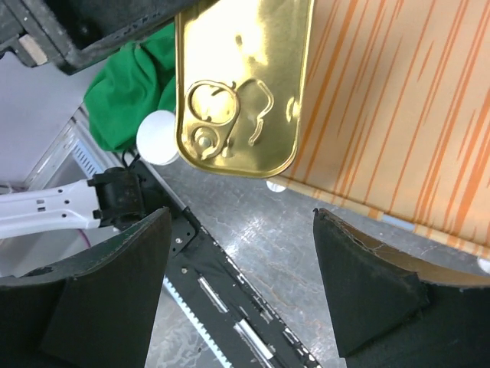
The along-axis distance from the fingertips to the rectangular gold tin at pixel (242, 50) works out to 0.037 m.
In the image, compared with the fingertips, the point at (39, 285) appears lower.
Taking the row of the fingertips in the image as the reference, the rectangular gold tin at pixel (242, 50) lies above it.
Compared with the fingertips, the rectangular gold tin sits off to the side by 0.001 m right.
